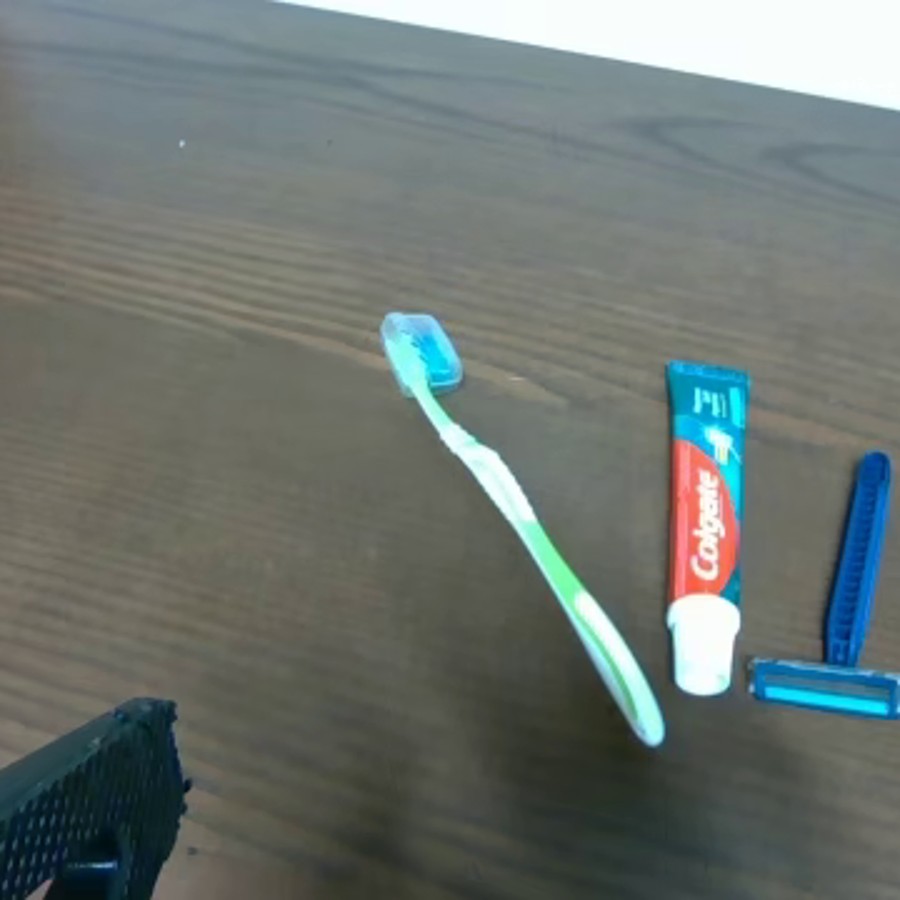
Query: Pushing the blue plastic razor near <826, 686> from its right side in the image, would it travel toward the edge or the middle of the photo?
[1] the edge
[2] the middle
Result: [2] the middle
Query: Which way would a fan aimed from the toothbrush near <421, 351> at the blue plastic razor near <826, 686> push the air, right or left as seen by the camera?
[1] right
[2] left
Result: [1] right
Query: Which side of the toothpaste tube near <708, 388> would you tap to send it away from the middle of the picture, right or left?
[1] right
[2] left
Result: [2] left
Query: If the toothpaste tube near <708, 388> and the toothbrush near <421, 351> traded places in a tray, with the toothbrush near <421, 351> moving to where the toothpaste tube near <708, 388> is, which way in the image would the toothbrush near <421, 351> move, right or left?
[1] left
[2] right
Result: [2] right
